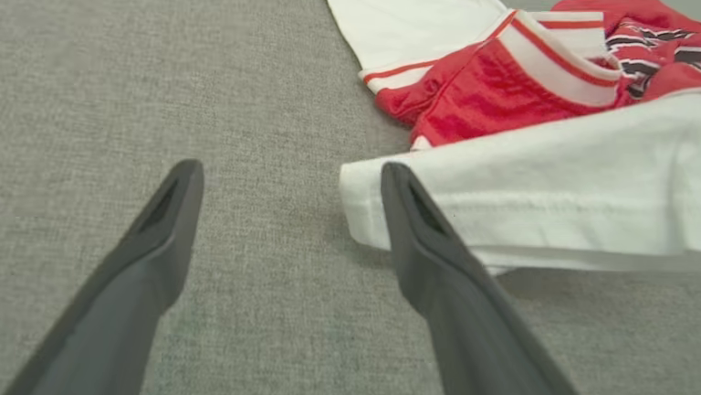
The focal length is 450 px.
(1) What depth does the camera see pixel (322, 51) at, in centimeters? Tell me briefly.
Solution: 22.8 centimeters from the camera.
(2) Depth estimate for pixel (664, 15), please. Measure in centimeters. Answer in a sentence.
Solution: It's roughly 33.5 centimeters from the lens.
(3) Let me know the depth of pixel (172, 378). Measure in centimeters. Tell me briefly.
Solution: Around 12.6 centimeters.
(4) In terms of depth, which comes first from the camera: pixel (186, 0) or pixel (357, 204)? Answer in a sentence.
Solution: Pixel (357, 204) sits closer.
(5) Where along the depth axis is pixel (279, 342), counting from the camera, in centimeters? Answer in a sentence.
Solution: I'd say 14.2 centimeters.
